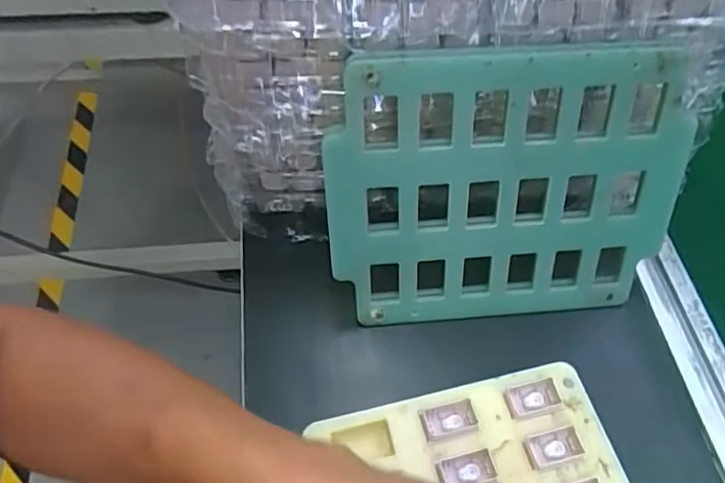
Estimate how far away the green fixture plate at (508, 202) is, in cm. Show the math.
Edges: (321, 155), (692, 155)
Real span ≈ 23.8 cm
Span in pixels = 692 - 321 = 371 px
Focal length ≈ 570 px
Depth = focal length * real span / span in pixels = 570 * 23.8 / 371 = 36.6 cm
